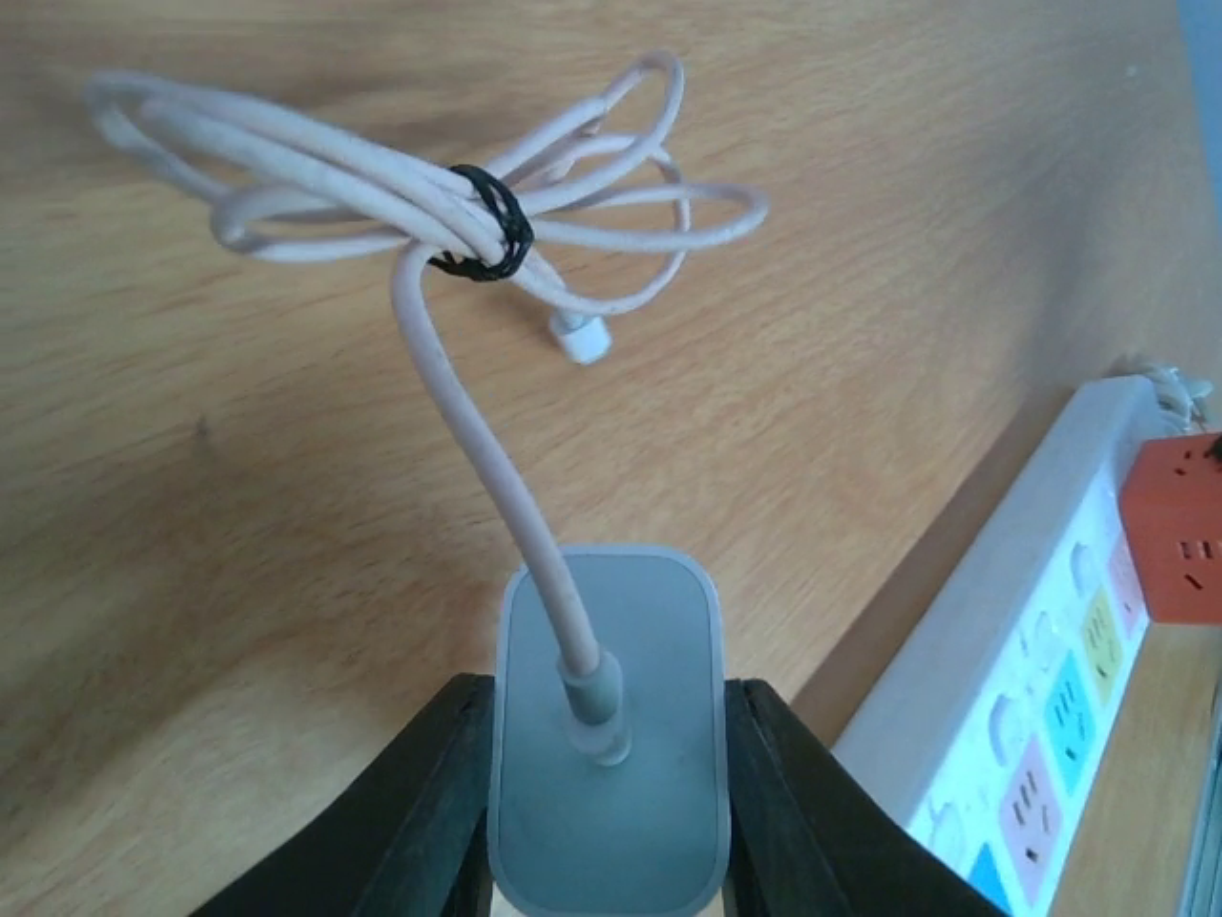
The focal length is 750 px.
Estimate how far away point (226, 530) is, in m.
0.108
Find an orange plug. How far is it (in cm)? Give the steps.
Pixel: (1173, 488)
Edges: (1171, 440), (1171, 621)
Span in the image = 621 - 440 = 181 px
Physical span: about 7.4 cm
Depth = focal length * physical span / span in the image = 750 * 7.4 / 181 = 30.7 cm
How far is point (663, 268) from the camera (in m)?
0.169
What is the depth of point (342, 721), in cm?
11.7
